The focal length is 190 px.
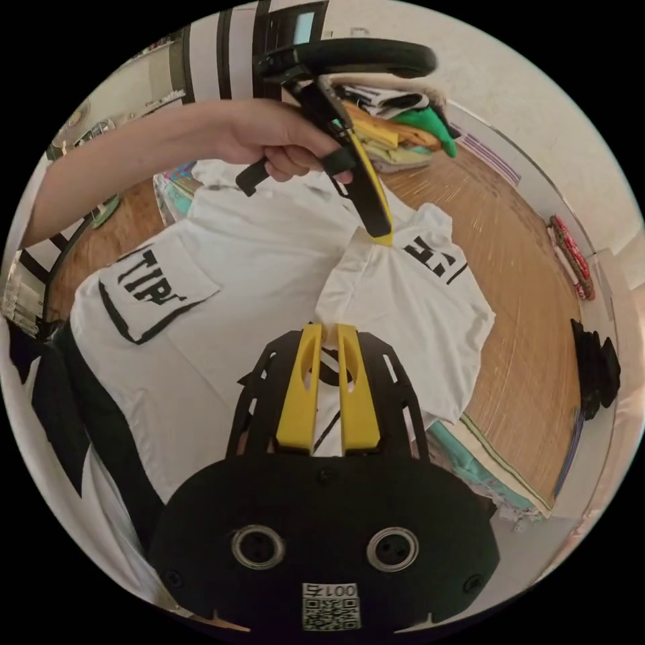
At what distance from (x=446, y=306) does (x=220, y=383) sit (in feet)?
1.102

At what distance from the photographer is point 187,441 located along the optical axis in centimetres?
15.3

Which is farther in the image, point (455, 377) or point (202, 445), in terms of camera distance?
point (455, 377)

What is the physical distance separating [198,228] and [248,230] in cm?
8.9

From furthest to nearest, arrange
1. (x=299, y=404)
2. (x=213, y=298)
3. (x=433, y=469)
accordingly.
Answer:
(x=213, y=298), (x=299, y=404), (x=433, y=469)

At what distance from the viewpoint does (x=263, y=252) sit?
0.791 feet

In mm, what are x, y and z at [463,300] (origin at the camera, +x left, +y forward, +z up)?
(-249, 276, 48)

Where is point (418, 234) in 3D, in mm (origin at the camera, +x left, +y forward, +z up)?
(-179, 300, 174)

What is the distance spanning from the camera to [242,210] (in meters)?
0.259

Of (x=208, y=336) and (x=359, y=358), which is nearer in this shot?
(x=359, y=358)

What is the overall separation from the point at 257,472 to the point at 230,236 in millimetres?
292

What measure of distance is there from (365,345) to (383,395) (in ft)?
0.104

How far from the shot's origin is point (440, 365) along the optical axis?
0.226 meters

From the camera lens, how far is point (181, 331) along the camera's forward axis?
189 mm

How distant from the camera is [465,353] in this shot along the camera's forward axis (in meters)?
0.240

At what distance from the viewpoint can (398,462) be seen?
0.150ft

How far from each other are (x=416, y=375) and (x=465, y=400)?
86 millimetres

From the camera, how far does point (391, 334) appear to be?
0.753ft

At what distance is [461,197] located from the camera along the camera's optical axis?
452mm

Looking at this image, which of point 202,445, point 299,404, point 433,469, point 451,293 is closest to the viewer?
point 433,469

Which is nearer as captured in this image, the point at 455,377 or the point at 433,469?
the point at 433,469

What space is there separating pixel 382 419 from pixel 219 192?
404 mm

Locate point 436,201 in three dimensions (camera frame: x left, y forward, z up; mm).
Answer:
(-319, 401, 356)
